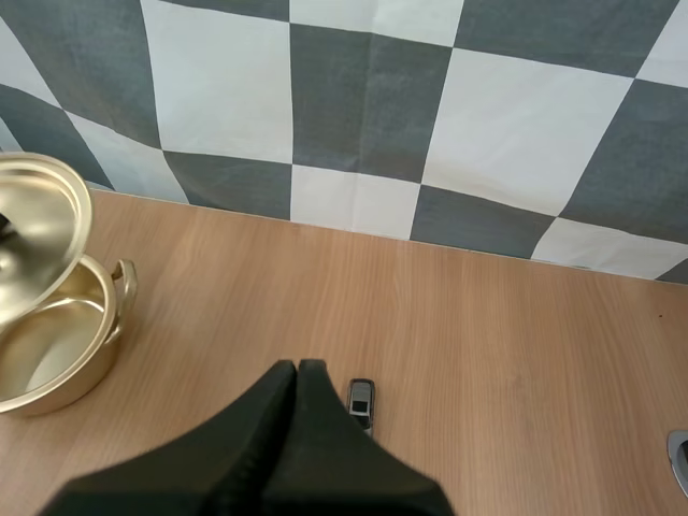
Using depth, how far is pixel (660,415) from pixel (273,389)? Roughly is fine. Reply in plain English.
Around 19 in, point to point.
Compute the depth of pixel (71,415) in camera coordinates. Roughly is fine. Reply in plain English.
About 15 in from the camera.
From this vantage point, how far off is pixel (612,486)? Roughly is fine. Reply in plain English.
About 15 in from the camera.
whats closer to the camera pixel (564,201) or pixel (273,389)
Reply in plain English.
I'd say pixel (273,389).
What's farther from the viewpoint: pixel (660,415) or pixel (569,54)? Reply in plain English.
Pixel (660,415) is more distant.
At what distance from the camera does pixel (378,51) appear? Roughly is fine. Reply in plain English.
Pixel (378,51) sits about 15 in away.
